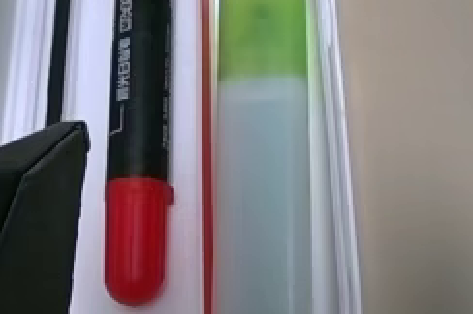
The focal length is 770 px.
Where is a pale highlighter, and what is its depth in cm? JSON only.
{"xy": [262, 152], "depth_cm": 21.8}
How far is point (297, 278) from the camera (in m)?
0.203
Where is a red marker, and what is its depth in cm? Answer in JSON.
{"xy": [138, 94], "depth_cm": 22.4}
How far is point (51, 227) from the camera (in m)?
0.106
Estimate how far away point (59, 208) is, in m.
0.110
